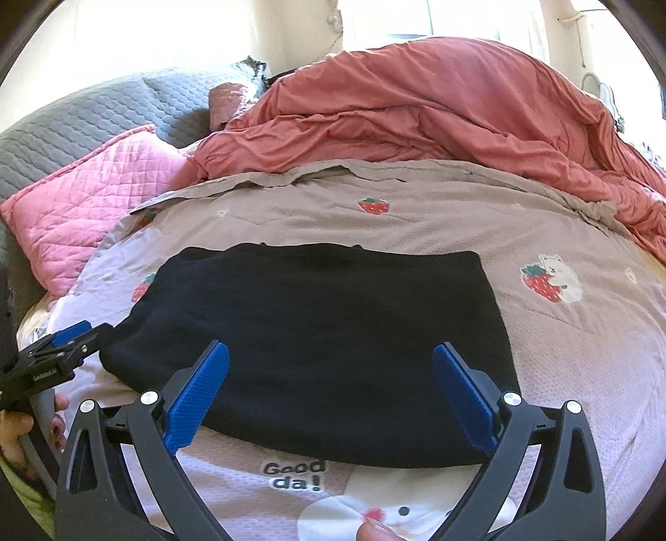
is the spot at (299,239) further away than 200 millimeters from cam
Yep

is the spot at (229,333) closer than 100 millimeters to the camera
Nope

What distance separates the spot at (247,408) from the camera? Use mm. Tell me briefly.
It's 168 millimeters away.

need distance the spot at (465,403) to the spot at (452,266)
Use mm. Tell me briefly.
Looks like 210 millimeters.

